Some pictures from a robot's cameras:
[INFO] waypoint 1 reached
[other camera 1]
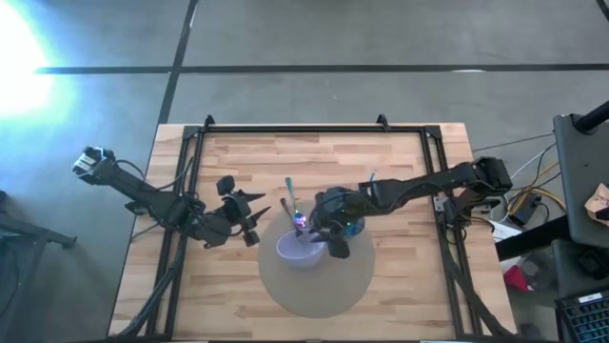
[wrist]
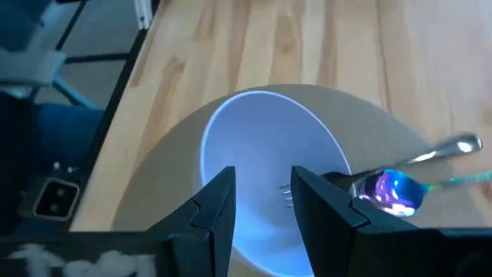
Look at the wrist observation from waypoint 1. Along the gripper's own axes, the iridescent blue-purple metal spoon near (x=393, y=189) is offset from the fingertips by 0.121m right, 0.065m down and 0.092m forward.
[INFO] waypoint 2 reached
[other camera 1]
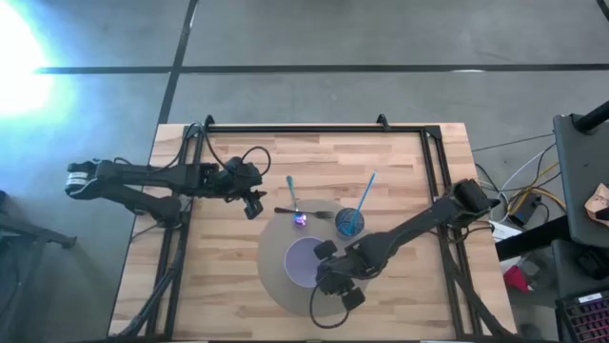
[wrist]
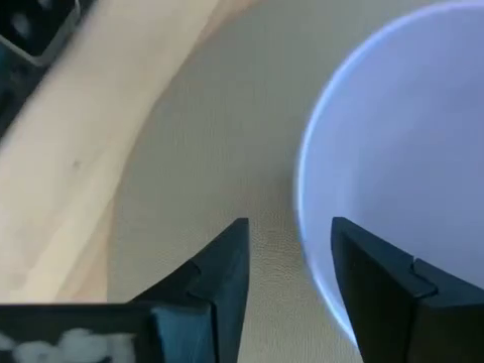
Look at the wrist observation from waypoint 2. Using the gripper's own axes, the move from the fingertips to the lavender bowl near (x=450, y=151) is 0.087m right, 0.008m up and 0.073m forward.
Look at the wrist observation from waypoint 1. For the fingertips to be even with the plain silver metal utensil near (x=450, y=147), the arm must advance 0.132m.
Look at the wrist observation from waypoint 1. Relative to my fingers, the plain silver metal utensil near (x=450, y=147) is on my right.
